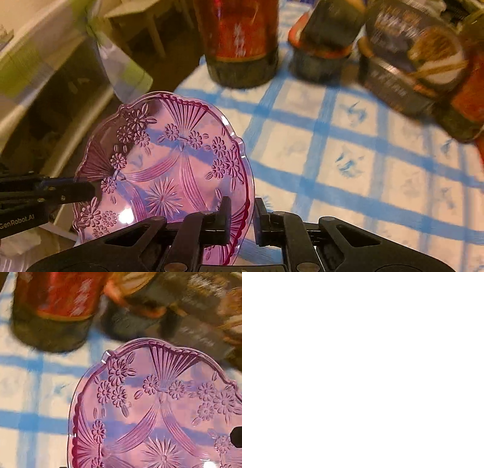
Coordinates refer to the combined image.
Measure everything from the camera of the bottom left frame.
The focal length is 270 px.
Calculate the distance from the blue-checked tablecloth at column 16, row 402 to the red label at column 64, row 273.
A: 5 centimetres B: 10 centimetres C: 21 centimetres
C: 21 centimetres
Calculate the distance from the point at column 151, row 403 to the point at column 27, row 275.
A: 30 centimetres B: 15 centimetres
A: 30 centimetres
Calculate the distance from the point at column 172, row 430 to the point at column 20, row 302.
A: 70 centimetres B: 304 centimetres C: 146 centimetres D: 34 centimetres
D: 34 centimetres
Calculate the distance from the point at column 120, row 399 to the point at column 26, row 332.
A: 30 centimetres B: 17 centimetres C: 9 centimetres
A: 30 centimetres
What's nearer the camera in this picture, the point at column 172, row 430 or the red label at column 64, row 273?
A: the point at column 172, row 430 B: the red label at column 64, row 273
A: the point at column 172, row 430
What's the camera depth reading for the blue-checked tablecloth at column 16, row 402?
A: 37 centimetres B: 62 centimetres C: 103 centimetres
A: 37 centimetres
